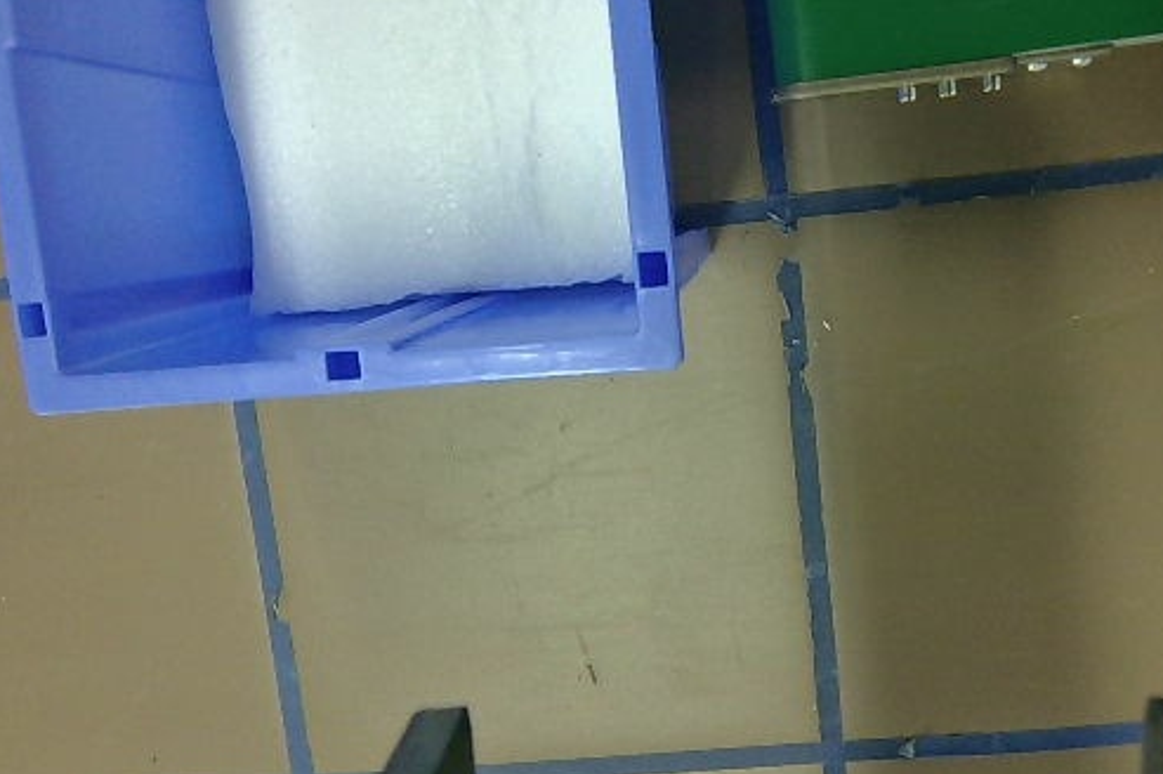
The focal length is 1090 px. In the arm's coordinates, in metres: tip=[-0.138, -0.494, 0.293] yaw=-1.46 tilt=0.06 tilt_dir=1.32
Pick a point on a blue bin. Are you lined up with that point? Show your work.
Blue bin: pixel (93, 119)
Spot straight below the gripper: (789, 407)
Gap right in the picture ≈ -0.225 m
Gap up in the picture ≈ 0.115 m
Picture right, in the arm's axes = (cos(yaw), sin(yaw)) = (cos(-1.46), sin(-1.46)) = (0.111, -0.994)
Picture up, in the arm's axes = (-sin(yaw), cos(yaw)) = (0.994, 0.111)
Move = gap right · picture right + gap up · picture up = -0.225 · (0.111, -0.994) + 0.115 · (0.994, 0.111) = (0.089, 0.236) m
Target = tip + move = (-0.138, -0.494) + (0.089, 0.236) = (-0.049, -0.258) m
Length of the move = √(0.089² + 0.236²) = 0.252 m
Lined up (within 0.02 m)? 0.252 ≥ 0.02, so no
